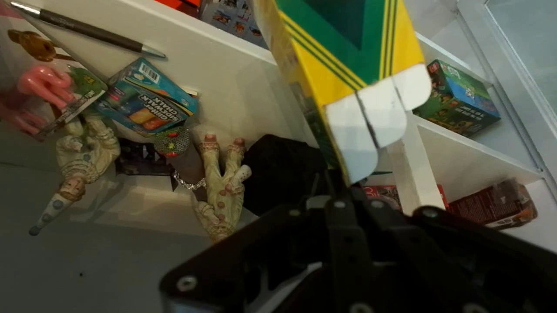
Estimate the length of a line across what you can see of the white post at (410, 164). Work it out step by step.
True span ≈ 5.0 cm
Opposite edges: (391, 170), (428, 159)
Apparent span = √((428 − 391)² + (170 − 159)²) = 39 px
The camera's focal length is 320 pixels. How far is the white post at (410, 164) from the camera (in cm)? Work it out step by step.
Distance = focal length × true span ÷ apparent span = 320 × 5.0 ÷ 39 = 41.0 cm
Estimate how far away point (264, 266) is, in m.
0.11
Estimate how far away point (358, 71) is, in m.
0.13
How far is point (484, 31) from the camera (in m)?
0.85
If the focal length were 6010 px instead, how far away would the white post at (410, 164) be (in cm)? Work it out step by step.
Distance = focal length × true span ÷ apparent span = 6010 × 5.0 ÷ 39 = 770.5 cm
